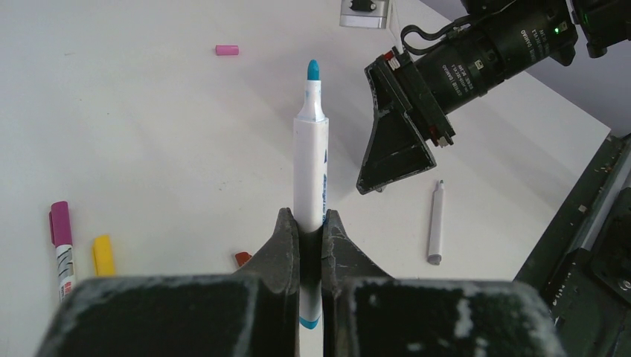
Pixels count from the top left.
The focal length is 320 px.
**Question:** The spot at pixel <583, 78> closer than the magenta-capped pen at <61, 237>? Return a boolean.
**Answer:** false

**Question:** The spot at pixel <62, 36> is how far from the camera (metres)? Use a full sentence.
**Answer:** The depth of the spot at pixel <62, 36> is 0.395 meters.

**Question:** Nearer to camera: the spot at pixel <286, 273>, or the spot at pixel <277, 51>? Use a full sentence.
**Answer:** Checking the spot at pixel <286, 273> against the spot at pixel <277, 51>, the one with less depth is the spot at pixel <286, 273>.

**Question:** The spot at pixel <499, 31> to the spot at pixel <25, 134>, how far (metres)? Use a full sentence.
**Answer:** The vector from the spot at pixel <499, 31> to the spot at pixel <25, 134> has a length of 0.432 meters.

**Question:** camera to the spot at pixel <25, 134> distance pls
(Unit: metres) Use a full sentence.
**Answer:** The estimated depth of the spot at pixel <25, 134> from the camera is 0.306 meters.

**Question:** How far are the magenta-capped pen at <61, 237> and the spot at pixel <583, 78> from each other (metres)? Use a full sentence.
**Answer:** The straight-line distance between the magenta-capped pen at <61, 237> and the spot at pixel <583, 78> is 0.805 meters.

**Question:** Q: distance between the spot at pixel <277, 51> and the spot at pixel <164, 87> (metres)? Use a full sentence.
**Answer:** Going straight from the spot at pixel <277, 51> to the spot at pixel <164, 87> covers 0.172 meters.

